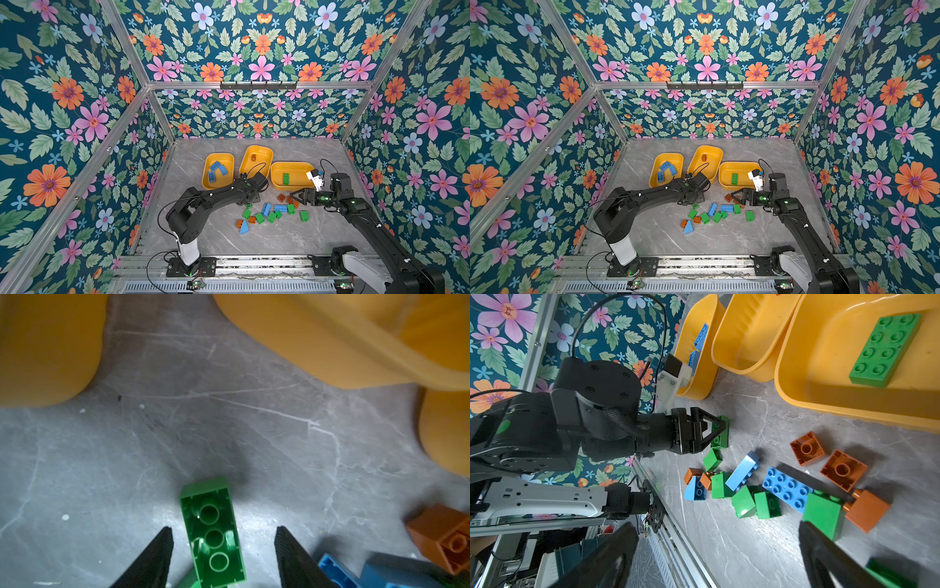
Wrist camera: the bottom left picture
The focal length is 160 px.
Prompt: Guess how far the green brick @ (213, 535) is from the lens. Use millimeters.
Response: 111

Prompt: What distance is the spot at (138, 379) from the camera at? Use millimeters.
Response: 112

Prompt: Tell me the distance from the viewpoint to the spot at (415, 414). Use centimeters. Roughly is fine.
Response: 13

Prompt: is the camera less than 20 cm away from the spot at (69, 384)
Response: Yes

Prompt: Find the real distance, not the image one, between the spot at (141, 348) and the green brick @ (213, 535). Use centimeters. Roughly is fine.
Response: 13

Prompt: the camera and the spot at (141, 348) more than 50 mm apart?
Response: Yes

